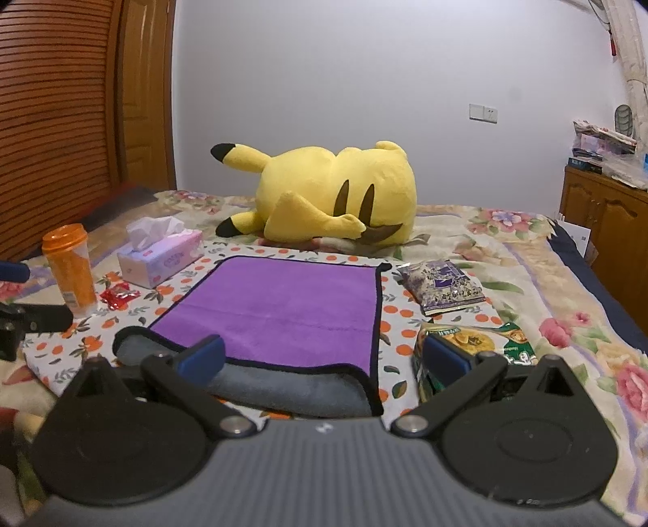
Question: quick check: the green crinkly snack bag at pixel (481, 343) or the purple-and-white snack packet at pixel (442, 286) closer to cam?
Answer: In the depth comparison of the green crinkly snack bag at pixel (481, 343) and the purple-and-white snack packet at pixel (442, 286), the closer one is the green crinkly snack bag.

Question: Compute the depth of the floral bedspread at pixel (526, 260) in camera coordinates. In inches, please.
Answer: From the viewpoint of this photo, the floral bedspread at pixel (526, 260) is 24.8 in away.

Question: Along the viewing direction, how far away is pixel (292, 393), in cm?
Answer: From the lens, pixel (292, 393) is about 26.4 cm away.

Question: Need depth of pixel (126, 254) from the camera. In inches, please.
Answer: The camera sees pixel (126, 254) at a depth of 17.6 in.

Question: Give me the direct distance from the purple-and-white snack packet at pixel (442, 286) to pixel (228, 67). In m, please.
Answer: The vector from the purple-and-white snack packet at pixel (442, 286) to pixel (228, 67) has a length of 1.888 m.

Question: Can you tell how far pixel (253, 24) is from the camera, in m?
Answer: The distance between the lens and pixel (253, 24) is 1.388 m.

